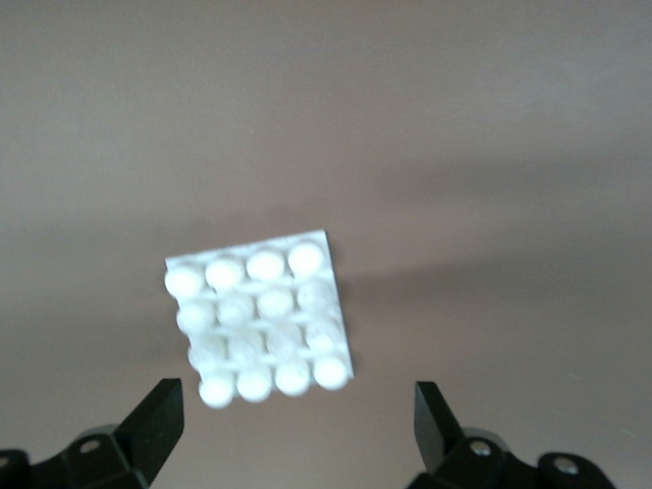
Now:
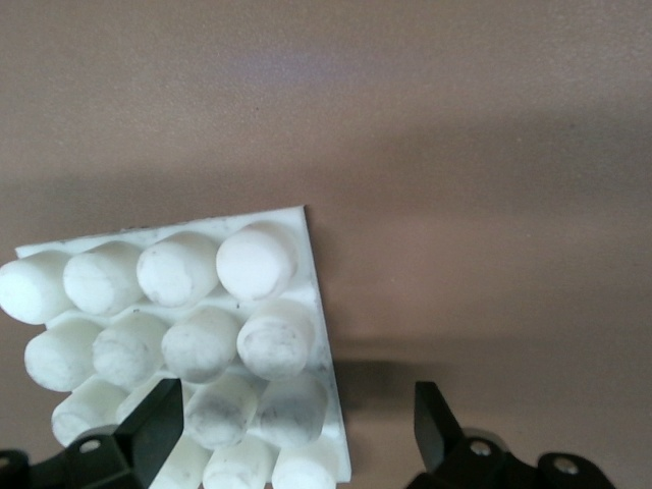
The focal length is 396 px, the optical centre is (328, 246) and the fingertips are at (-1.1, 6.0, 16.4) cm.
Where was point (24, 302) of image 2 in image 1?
[185, 286]
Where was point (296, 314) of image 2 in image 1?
[324, 283]
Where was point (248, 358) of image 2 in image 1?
[304, 305]
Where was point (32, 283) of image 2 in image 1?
[190, 276]
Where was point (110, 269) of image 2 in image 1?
[232, 266]
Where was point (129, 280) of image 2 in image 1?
[240, 272]
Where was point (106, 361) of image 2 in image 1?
[228, 314]
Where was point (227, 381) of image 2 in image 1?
[291, 321]
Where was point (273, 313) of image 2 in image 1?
[315, 282]
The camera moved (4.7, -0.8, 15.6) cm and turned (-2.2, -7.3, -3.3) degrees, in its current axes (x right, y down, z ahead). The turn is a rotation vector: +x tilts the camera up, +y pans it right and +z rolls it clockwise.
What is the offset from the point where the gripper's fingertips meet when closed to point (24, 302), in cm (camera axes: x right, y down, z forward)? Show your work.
In image 1: (185, 286)
Lens distortion: small
Corrected for the turn = (185, 286) rotated by (2.2, 7.3, 3.3) degrees = (239, 263)
Disparity in x = 239 - 24 = 215 px
Pixels from centre = 239 - 328 = -89 px
Depth = (focal length · move right - pixels from centre · move ahead) / disparity = (396 · 4.7 - (-89) · 15.6) / 215 = (1861.2 - (-1388.4)) / 215 = 3249.6 / 215 = 15.1 cm
Right of the camera = (x - centre x) · depth / focal length = (24 - 328) · 15.1 / 396 = -11.6 cm
Down from the camera = (y - centre y) · depth / focal length = (302 - 246) · 15.1 / 396 = 2.1 cm
From the fingertips = (right, down, depth) - fingertips = (-11.6, 2.1, 15.1) - (-1.1, 6.0, 16.4) = (-10.5, -3.9, -1.3) cm
Between the fingers? no
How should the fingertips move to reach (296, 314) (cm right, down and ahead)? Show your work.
In image 1: (324, 283)
Lens distortion: small
Corrected for the turn = (324, 283) rotated by (2.2, 7.3, 3.3) degrees = (373, 269)
Disparity in x = 373 - 296 = 77 px
Pixels from centre = 373 - 328 = 45 px
Depth = (focal length · move right - pixels from centre · move ahead) / disparity = (396 · 4.7 - 45 · 15.6) / 77 = (1861.2 - 702) / 77 = 1159.2 / 77 = 15.1 cm
Right of the camera = (x - centre x) · depth / focal length = (296 - 328) · 15.1 / 396 = -1.2 cm
Down from the camera = (y - centre y) · depth / focal length = (314 - 246) · 15.1 / 396 = 2.6 cm
From the fingertips = (right, down, depth) - fingertips = (-1.2, 2.6, 15.1) - (-1.1, 6.0, 16.4) = (-0.1, -3.4, -1.3) cm
Between the fingers? no
